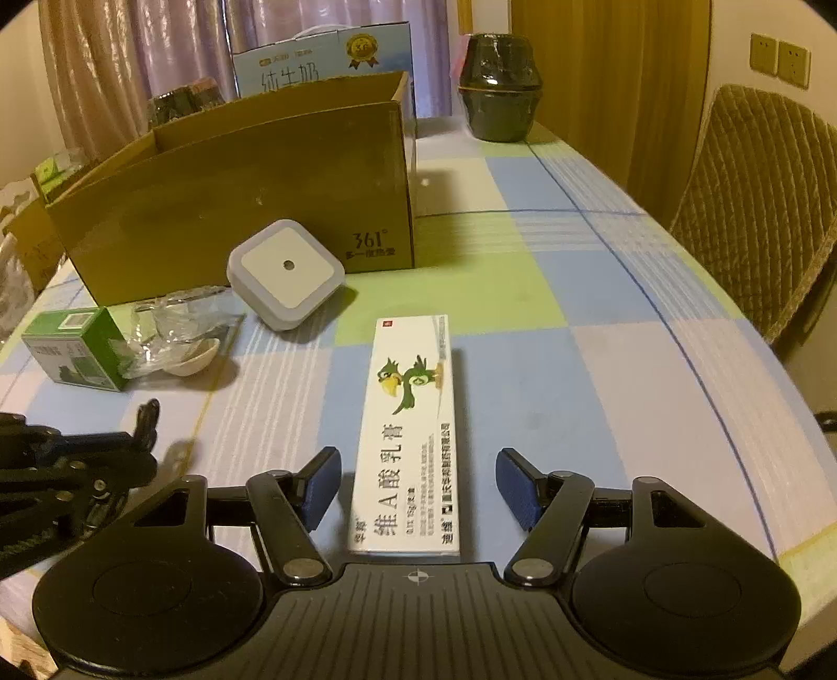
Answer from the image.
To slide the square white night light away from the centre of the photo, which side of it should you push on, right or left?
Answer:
right
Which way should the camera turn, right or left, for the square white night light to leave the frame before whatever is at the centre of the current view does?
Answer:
right
